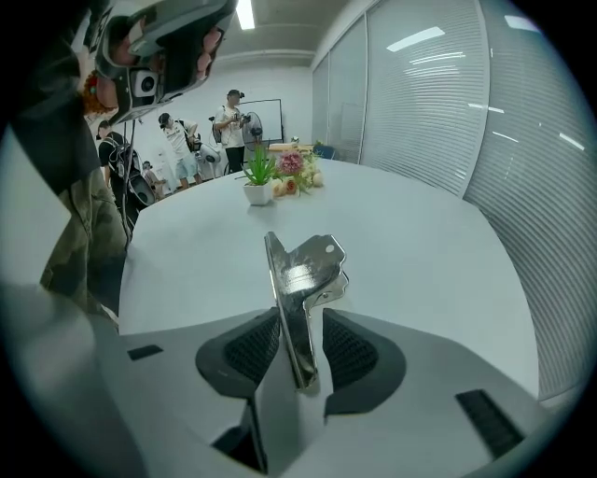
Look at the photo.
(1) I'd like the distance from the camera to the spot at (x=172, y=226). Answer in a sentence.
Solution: It's about 237 millimeters away.
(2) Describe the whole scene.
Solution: In a fisheye view, a gripper with dark textured pads holds a silver metal clip above a large white table. A green plant in a white pot and some flowers sit toward the far side of the table. Several people stand in the room behind, some holding devices, and frosted or blind-covered glass panels line the right side.
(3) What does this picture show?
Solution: A gripper holds a shiny metal clip over a white table, with plants and people in the background.
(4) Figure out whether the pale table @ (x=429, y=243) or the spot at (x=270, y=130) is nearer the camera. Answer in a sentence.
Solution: The nearer one is the pale table @ (x=429, y=243).
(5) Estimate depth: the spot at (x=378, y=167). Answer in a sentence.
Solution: The spot at (x=378, y=167) sits about 1101 millimeters away.
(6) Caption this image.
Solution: Gripper holding a metal clip
